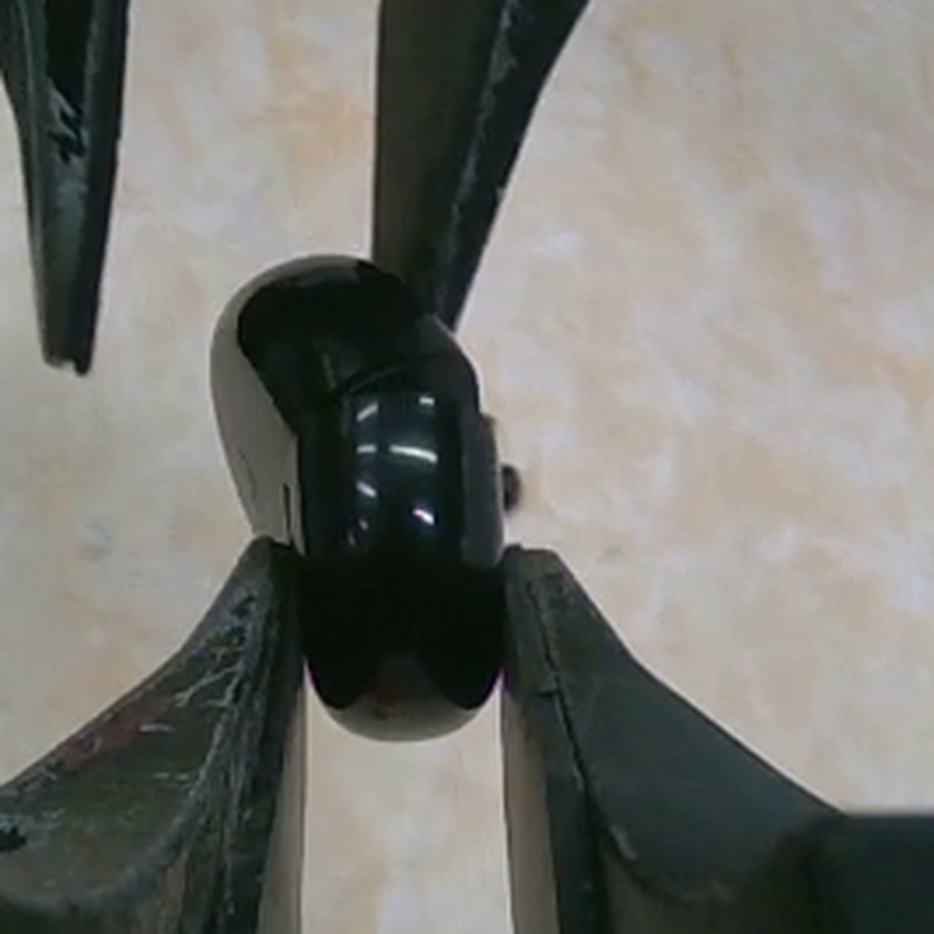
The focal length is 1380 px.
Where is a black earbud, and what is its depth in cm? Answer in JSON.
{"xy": [358, 435], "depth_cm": 12.7}
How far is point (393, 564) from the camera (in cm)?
12.4
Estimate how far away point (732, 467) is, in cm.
50.1
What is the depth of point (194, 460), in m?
0.39
